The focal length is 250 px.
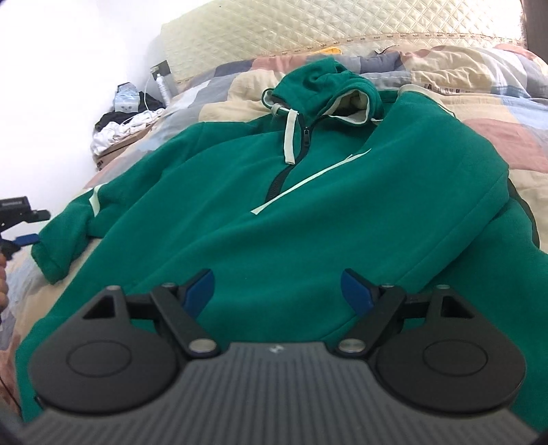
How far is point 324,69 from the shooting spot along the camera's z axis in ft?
1.497

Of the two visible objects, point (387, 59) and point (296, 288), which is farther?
point (387, 59)

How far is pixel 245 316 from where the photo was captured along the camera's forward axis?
16.8 centimetres

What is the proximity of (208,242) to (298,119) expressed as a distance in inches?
10.33

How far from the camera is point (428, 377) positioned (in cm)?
3.9

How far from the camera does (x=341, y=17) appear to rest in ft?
2.458

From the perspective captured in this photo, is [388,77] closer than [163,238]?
No

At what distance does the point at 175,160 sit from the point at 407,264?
345 mm

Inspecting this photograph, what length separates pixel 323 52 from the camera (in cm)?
82.5

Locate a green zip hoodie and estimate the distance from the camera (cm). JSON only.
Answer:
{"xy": [308, 212], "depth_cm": 22.9}

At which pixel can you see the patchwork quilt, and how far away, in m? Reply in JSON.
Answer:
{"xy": [479, 95], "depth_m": 0.420}

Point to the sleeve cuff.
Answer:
[51,253]

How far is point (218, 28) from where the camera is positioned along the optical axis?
34.72 inches

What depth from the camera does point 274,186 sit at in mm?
311

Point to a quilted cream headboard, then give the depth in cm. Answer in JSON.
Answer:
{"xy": [308, 31], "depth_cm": 81.9}

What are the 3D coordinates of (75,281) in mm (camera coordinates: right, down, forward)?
(-240, 82, 220)

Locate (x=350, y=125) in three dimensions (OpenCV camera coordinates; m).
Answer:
(0.109, -0.132, 0.361)

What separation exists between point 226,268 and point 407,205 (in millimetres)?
166

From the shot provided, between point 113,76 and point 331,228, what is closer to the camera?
point 331,228

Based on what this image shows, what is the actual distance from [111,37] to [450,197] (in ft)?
5.974

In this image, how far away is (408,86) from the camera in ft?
1.078
